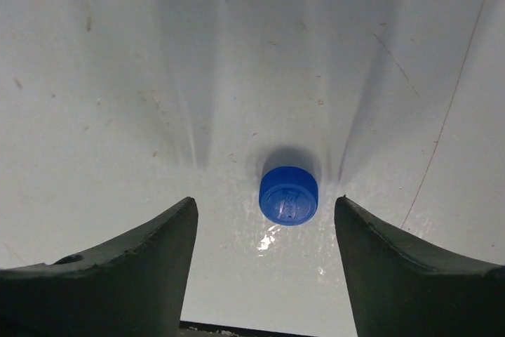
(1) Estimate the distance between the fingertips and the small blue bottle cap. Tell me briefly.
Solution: 1.2 centimetres in a straight line.
